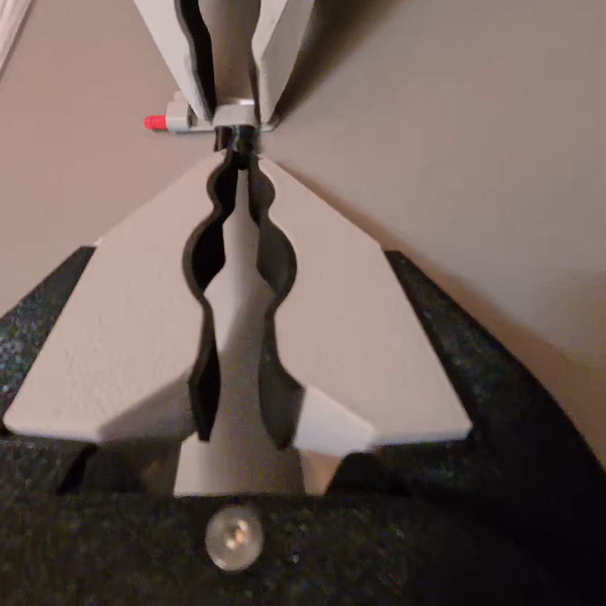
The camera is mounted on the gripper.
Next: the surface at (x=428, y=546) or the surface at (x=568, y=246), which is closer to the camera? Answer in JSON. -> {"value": "surface at (x=428, y=546)"}
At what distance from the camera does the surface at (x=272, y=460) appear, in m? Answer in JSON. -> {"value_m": 0.145}
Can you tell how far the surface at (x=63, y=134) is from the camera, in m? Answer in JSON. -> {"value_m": 0.163}
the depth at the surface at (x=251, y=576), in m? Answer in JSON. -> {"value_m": 0.054}
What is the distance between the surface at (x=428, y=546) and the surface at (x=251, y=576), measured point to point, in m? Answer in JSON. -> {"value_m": 0.019}
